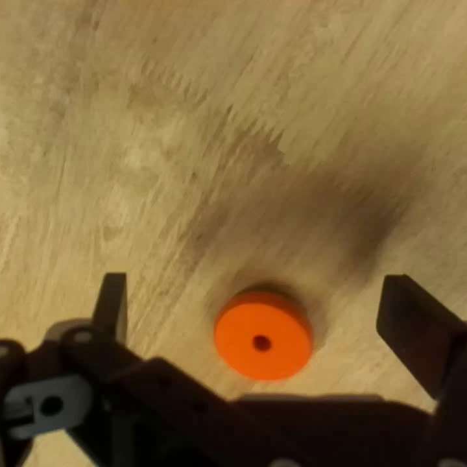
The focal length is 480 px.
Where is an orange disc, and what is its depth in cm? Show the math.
Pixel: (263, 329)
Endpoints: (215, 335), (311, 335)
Size in the image = 311 - 215 = 96 px
Actual size ≈ 3.6 cm
Depth = focal length · actual size / size in the image = 480 · 3.6 / 96 = 18.0 cm
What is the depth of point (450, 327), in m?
0.12
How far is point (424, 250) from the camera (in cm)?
16.3
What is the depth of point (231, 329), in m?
0.18
